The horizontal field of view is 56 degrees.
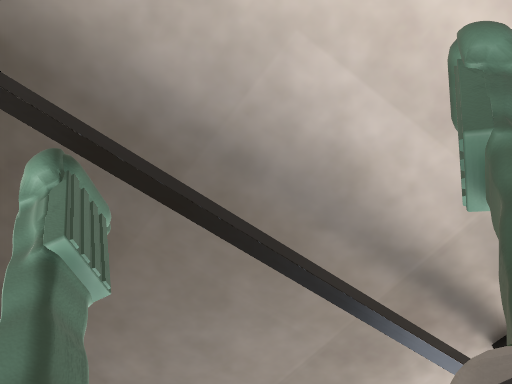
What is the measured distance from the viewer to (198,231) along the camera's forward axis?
113.1 cm

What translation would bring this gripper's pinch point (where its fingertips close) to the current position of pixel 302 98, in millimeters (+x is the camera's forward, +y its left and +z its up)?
(826, -92, 170)

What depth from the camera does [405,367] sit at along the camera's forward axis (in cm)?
137.8

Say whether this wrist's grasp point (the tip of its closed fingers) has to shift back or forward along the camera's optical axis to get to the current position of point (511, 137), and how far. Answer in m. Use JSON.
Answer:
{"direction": "back", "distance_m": 0.047}

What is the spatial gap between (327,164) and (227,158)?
8.50 inches

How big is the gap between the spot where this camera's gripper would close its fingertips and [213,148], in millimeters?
892

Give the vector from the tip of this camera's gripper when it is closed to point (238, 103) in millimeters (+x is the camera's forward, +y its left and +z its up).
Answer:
(832, 36, 161)

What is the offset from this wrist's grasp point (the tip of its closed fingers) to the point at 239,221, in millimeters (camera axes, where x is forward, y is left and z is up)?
(745, 31, -71)

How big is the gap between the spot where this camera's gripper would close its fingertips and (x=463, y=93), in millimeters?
55

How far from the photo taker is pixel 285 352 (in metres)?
1.347

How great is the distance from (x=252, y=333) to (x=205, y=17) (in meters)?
0.828

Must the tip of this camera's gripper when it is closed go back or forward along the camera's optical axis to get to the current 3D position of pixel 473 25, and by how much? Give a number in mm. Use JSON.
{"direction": "back", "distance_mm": 24}

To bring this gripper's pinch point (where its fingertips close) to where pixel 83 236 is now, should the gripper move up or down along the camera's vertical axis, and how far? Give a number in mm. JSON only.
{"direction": "down", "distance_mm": 27}

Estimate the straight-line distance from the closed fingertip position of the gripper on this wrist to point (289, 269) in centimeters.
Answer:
79.0

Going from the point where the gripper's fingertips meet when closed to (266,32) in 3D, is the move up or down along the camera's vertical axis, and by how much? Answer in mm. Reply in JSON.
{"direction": "up", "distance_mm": 280}

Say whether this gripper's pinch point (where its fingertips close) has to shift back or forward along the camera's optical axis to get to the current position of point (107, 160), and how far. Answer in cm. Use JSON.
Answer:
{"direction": "forward", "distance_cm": 65.2}

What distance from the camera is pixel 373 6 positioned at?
2.853 ft

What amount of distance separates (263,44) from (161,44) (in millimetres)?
192

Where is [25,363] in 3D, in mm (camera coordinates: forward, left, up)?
(84, 40, -30)

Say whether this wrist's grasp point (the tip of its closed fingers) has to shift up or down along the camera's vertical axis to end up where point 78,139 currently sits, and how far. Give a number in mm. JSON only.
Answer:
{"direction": "up", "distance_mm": 67}
